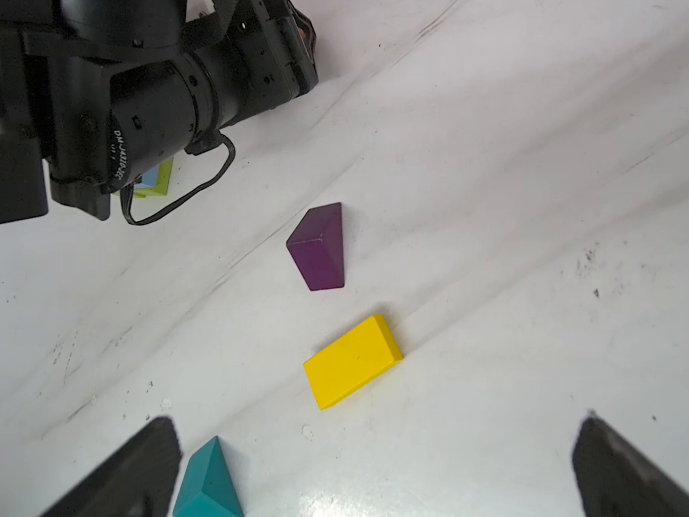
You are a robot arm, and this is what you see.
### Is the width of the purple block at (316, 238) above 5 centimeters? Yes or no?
No.

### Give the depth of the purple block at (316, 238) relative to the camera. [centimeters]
About 26.9 centimeters.

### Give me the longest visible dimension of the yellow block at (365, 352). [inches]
About 2.5 inches.

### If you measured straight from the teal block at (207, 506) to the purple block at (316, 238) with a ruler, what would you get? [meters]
About 0.184 meters.

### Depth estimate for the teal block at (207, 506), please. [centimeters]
About 27.2 centimeters.

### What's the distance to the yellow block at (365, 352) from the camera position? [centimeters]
About 25.4 centimeters.

